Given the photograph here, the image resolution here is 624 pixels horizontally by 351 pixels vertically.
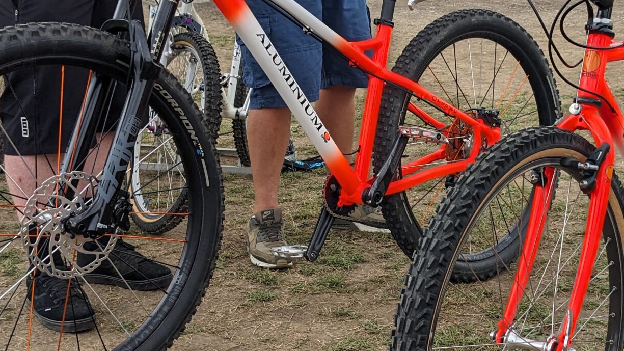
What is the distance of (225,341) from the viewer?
3.09 m

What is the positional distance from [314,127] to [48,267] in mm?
888

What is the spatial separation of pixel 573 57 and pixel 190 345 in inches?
261

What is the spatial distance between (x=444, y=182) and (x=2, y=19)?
1.78m

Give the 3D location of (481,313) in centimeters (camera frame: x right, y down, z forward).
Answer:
(59, 48, 325)

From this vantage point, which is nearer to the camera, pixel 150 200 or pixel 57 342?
pixel 57 342

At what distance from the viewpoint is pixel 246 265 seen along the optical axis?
12.4 ft

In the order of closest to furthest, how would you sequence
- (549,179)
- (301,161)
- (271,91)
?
1. (549,179)
2. (271,91)
3. (301,161)

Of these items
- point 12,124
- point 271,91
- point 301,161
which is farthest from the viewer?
point 301,161

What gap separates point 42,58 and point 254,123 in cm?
129

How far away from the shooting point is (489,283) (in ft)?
11.6

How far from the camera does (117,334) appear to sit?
313 cm

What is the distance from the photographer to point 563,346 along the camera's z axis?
1.94m

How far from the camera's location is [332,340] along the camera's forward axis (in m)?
3.07

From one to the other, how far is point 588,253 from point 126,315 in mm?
1820

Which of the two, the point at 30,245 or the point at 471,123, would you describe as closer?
the point at 30,245

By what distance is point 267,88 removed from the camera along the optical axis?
3.50m

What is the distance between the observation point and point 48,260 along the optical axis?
248 cm

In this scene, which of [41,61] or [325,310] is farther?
[325,310]

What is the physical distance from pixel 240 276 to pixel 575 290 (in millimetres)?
1872

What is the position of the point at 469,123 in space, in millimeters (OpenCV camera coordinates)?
(576, -192, 3413)

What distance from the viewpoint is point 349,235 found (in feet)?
13.8

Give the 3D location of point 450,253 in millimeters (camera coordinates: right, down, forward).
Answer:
(257, 146, 1736)
